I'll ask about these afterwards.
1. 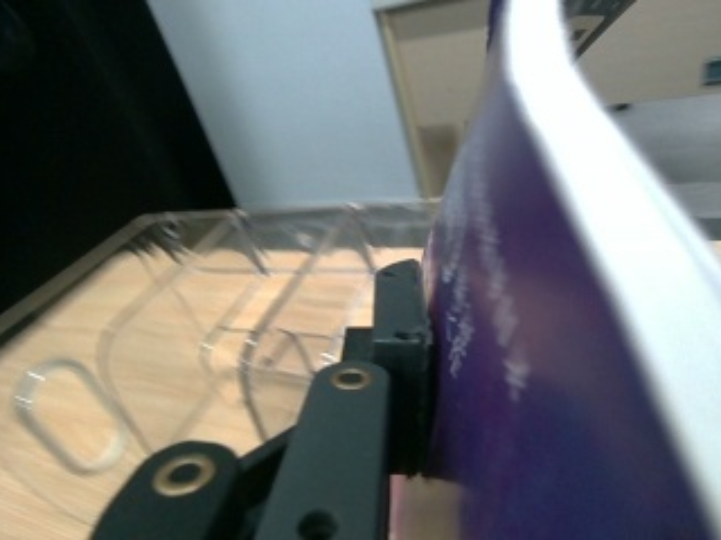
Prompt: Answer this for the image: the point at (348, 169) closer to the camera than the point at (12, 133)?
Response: No

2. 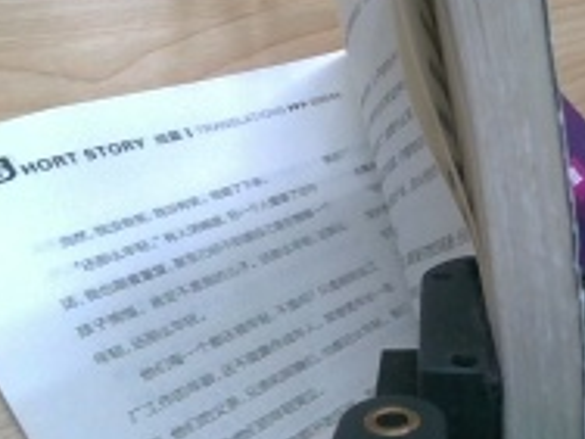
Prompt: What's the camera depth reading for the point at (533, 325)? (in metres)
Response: Looks like 0.07 m.

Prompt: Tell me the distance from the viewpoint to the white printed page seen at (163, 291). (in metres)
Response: It's about 0.15 m away.

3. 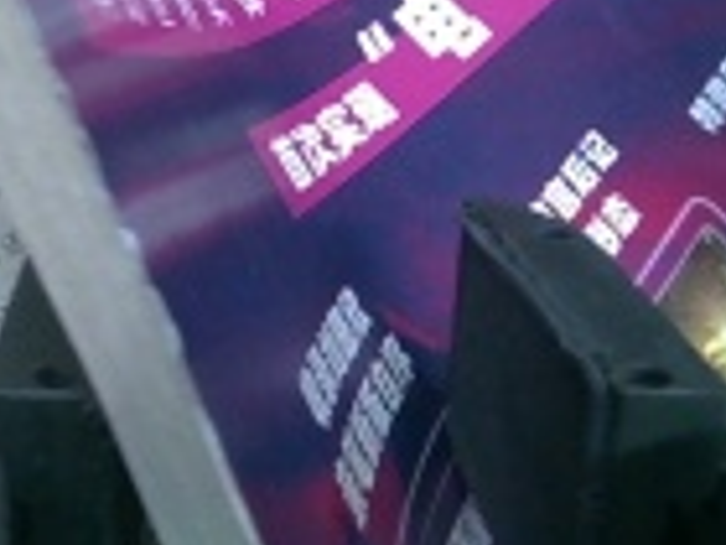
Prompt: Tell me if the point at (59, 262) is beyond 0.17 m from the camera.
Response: No

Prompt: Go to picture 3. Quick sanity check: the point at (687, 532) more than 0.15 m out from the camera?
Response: No

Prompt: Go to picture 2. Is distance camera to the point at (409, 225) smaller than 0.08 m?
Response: No

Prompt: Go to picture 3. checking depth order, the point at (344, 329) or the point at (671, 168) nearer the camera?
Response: The point at (344, 329), I think.

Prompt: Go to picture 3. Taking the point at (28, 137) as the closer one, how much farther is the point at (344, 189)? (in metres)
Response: 0.05 m, approximately.

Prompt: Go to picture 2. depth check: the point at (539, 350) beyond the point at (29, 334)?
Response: No

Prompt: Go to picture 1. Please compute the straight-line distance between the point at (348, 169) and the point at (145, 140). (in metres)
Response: I'd say 0.66 m.

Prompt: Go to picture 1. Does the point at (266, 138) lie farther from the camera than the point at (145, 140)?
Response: Yes

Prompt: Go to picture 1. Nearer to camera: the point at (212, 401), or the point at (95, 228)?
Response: The point at (212, 401) is closest.

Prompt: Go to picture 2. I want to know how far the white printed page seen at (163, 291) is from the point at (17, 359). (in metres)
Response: My estimate is 0.03 m.

